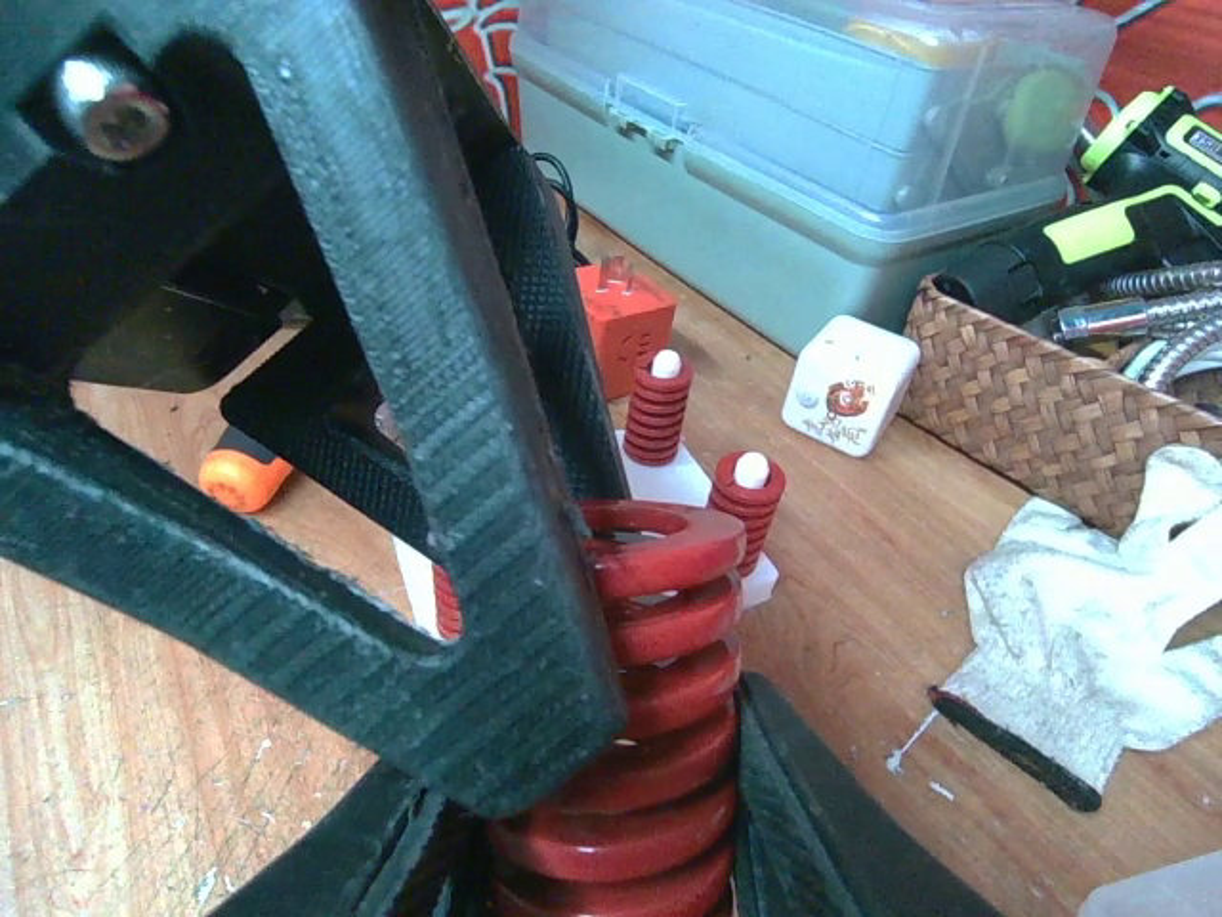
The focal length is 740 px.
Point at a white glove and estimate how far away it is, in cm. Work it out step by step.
Location: (1089, 612)
Endpoints: (969, 620), (1190, 620)
Size in pixels = 1190 − 969 = 221 px
True size ≈ 9.5 cm
Distance from the camera = focal length × true size ÷ size in pixels = 740 × 9.5 ÷ 221 = 31.8 cm
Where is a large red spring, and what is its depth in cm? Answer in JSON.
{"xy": [640, 736], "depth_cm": 7.0}
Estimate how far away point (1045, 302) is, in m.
0.419
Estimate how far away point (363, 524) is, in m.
0.358
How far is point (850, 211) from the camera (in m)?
0.424
